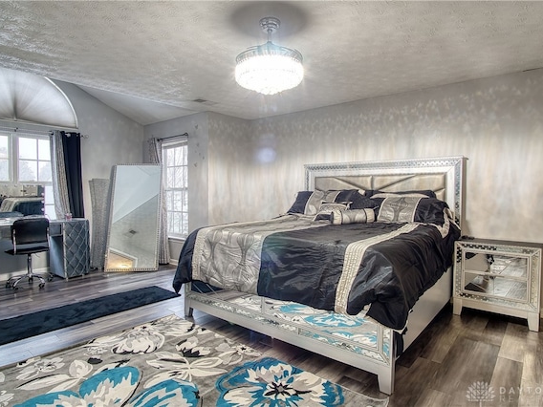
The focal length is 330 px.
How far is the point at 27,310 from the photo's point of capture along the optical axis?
3323mm

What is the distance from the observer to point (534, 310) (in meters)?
2.87

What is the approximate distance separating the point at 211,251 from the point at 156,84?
79.9 inches

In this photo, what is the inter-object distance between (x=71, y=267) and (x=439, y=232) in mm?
4625

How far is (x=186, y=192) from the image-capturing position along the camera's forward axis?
5398 mm

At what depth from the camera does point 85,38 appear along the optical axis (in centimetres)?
251

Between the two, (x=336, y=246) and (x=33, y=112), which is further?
(x=33, y=112)

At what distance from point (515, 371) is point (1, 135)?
617 centimetres

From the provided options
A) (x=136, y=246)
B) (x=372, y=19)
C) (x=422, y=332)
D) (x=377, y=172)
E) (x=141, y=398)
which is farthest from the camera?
(x=136, y=246)

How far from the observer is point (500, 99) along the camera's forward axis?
338 cm

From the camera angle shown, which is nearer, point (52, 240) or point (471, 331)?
point (471, 331)

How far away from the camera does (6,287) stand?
410 centimetres

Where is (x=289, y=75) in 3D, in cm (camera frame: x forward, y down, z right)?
(239, -93, 13)

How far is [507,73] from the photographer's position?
3.31 m

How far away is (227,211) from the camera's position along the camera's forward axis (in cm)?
515

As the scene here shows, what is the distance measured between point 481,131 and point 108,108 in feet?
17.8

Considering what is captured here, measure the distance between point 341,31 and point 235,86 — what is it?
1.60 metres

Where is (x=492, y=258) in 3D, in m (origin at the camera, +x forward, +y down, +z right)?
(3.17, 0.52, 2.11)

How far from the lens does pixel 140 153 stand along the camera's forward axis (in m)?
5.98

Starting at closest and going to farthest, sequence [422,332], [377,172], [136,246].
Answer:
[422,332], [377,172], [136,246]

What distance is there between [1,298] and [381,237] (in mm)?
4147

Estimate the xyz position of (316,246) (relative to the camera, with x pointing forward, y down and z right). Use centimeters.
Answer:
(233, 30, 32)

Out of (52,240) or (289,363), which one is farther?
(52,240)
